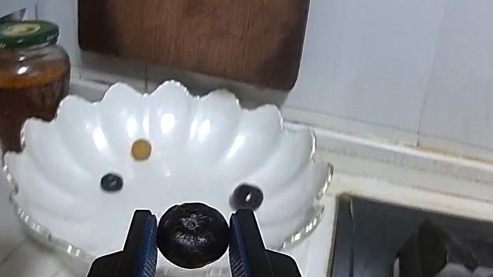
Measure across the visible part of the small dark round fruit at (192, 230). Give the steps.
Real span: about 2.1 cm
Edges: (192, 202), (192, 269)
Span in pixels = 269 - 202 = 67 px
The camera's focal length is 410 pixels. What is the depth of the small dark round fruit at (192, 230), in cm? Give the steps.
Distance from the camera = focal length * real span / span in pixels = 410 * 2.1 / 67 = 12.9 cm
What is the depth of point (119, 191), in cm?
39.5
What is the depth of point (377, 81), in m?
0.41
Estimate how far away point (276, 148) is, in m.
0.42
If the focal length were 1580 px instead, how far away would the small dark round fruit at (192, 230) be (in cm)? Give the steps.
Distance from the camera = focal length * real span / span in pixels = 1580 * 2.1 / 67 = 49.5 cm
